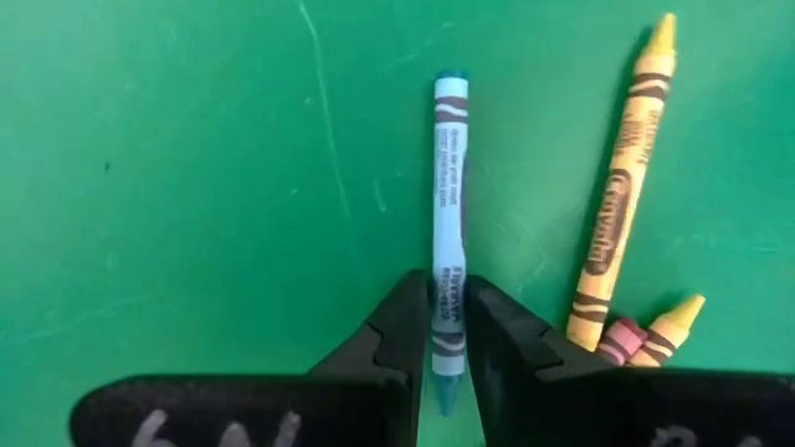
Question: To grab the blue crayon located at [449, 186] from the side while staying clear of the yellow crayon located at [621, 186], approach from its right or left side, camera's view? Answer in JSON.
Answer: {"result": "left"}

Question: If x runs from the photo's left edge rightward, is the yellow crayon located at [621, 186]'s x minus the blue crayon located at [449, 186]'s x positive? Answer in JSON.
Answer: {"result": "yes"}

